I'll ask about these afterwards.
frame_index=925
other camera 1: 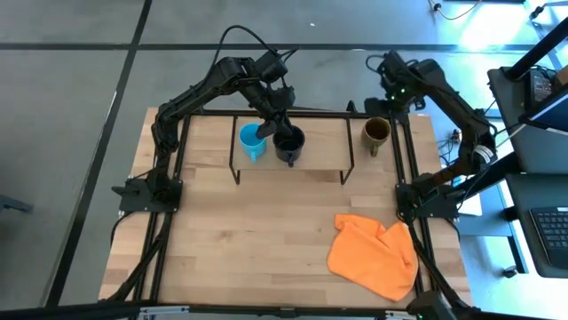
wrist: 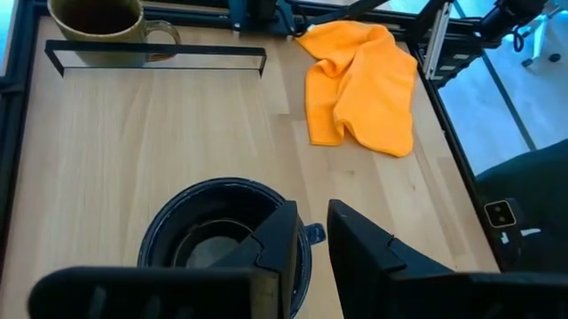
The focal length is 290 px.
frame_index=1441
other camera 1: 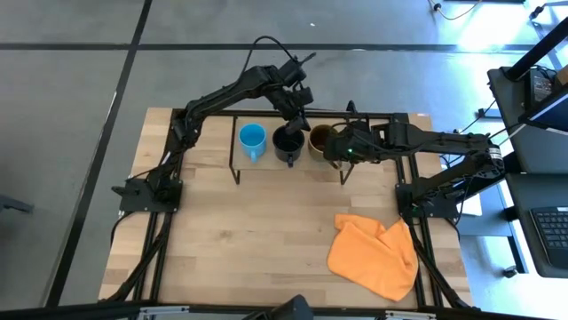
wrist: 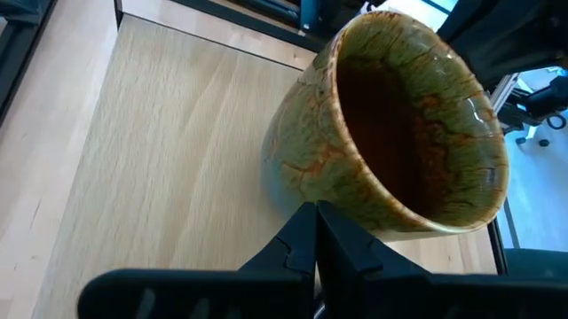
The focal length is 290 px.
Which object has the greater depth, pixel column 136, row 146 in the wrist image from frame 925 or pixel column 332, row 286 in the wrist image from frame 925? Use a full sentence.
Between pixel column 136, row 146 in the wrist image from frame 925 and pixel column 332, row 286 in the wrist image from frame 925, the more distant from the lens is pixel column 332, row 286 in the wrist image from frame 925.
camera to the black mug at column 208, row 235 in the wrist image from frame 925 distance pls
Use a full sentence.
The depth of the black mug at column 208, row 235 in the wrist image from frame 925 is 27.2 centimetres.
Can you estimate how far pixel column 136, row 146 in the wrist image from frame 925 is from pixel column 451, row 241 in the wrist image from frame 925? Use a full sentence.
The segment joining pixel column 451, row 241 in the wrist image from frame 925 and pixel column 136, row 146 in the wrist image from frame 925 has a length of 51.0 centimetres.
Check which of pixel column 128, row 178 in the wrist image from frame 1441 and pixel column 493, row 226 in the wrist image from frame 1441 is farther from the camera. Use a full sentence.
When pixel column 128, row 178 in the wrist image from frame 1441 and pixel column 493, row 226 in the wrist image from frame 1441 are compared by camera distance, the farther is pixel column 493, row 226 in the wrist image from frame 1441.
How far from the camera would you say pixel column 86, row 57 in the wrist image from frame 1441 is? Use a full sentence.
Along the camera's viewing axis, pixel column 86, row 57 in the wrist image from frame 1441 is 32.0 centimetres out.
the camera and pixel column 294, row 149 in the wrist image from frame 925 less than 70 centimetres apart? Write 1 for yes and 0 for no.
1
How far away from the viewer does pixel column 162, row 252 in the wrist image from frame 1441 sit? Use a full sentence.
From where the picture was taken, pixel column 162, row 252 in the wrist image from frame 1441 is about 16.3 centimetres away.
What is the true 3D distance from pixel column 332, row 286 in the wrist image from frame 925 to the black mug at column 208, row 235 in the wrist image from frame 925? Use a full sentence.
In the real scene, pixel column 332, row 286 in the wrist image from frame 925 and the black mug at column 208, row 235 in the wrist image from frame 925 are separated by 22.9 centimetres, point to point.
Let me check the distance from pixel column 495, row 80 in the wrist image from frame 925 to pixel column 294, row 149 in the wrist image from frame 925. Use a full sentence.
The real-world distance between pixel column 495, row 80 in the wrist image from frame 925 and pixel column 294, row 149 in the wrist image from frame 925 is approximately 221.4 centimetres.
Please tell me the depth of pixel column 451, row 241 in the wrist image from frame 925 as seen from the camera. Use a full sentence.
From where the picture was taken, pixel column 451, row 241 in the wrist image from frame 925 is about 49.8 centimetres away.
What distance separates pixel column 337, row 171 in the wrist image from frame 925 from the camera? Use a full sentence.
Seen from the camera, pixel column 337, row 171 in the wrist image from frame 925 lies at a depth of 49.3 centimetres.
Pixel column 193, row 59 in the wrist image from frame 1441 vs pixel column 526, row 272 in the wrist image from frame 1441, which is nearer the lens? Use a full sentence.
Looking at pixel column 193, row 59 in the wrist image from frame 1441 and pixel column 526, row 272 in the wrist image from frame 1441, what sits nearer the lens is pixel column 193, row 59 in the wrist image from frame 1441.
